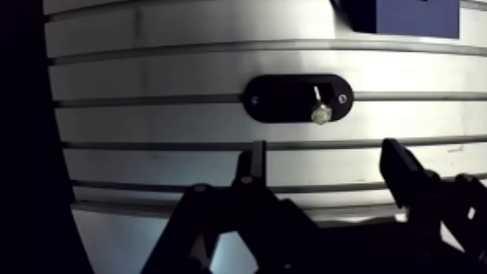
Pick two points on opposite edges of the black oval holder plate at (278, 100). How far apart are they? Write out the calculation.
Actual size ≈ 10.6 cm
Edge pixels: (241, 99), (353, 97)
Size in the image = sqrt((353 - 241)^2 + (99 - 97)^2) = 112 px
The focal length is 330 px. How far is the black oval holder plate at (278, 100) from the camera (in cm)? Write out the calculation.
Distance from the camera = focal length * actual size / size in the image = 330 * 10.6 / 112 = 31.2 cm
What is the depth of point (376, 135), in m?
0.322
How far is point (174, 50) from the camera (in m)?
0.308
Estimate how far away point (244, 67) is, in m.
0.307
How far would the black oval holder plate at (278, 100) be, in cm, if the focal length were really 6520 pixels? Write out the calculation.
Distance from the camera = focal length * actual size / size in the image = 6520 * 10.6 / 112 = 617.1 cm
